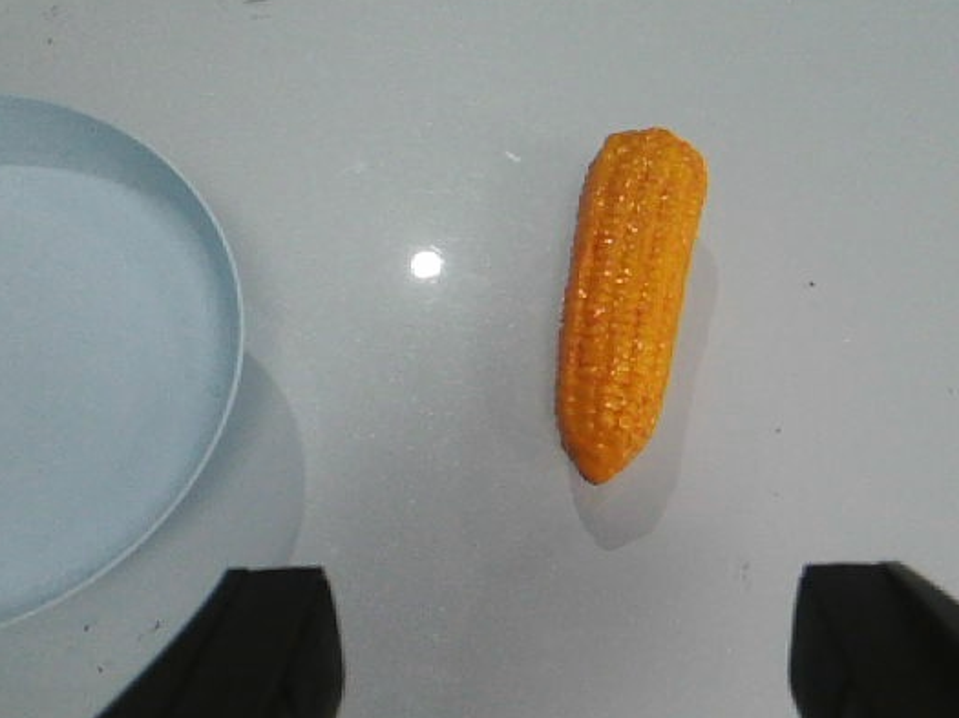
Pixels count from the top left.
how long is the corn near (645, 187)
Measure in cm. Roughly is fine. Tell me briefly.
The actual length of the corn near (645, 187) is close to 13 centimeters.
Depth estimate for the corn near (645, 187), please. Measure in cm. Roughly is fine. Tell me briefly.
Relative to the camera, the corn near (645, 187) sits at a depth of 33 centimeters.
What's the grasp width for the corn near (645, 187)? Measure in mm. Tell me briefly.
To fit around the corn near (645, 187), the fingers should spread 40 millimeters.
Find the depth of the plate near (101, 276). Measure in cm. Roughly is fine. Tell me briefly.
In this image, the depth of the plate near (101, 276) is roughly 36 centimeters.
